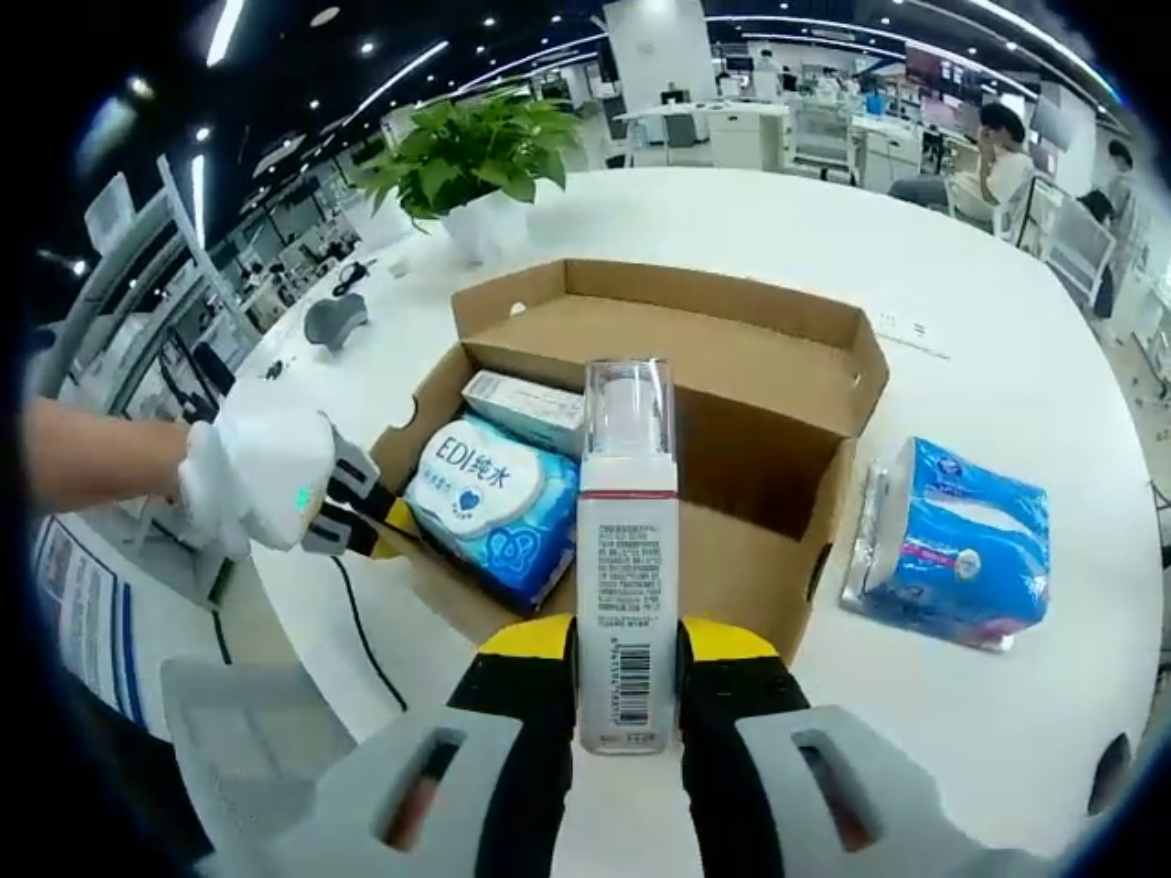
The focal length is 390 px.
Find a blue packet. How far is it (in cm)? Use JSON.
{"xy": [494, 498], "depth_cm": 22.4}
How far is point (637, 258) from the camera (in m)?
0.492
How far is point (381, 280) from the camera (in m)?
0.749
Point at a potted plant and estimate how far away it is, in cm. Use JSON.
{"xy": [469, 165], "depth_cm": 43.1}
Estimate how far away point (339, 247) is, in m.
1.480
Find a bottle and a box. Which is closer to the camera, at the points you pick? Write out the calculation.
Bottle: at (628, 502), depth ≈ 10.0 cm
Box: at (778, 366), depth ≈ 23.4 cm
Compare the depths: 10.0 < 23.4
Answer: bottle
